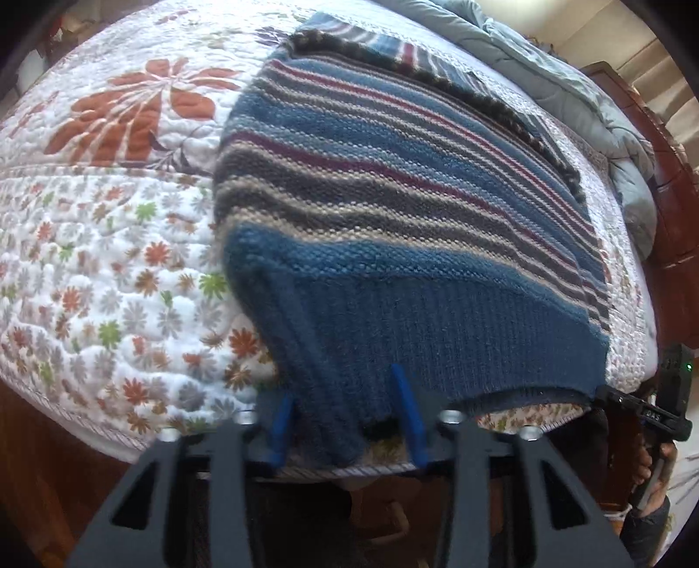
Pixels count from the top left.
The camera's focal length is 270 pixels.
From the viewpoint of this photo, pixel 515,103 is 43.6 centimetres away.
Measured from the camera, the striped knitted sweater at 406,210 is 16.1 centimetres away.
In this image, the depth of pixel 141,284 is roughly 10.0 centimetres.
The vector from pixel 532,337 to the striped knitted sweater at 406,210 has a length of 14.1 centimetres.
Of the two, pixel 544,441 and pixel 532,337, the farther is pixel 532,337.
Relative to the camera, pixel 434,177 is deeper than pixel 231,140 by 6.3 centimetres.
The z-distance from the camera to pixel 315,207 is 13.7 centimetres.
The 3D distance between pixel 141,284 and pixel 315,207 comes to 9.9 centimetres.
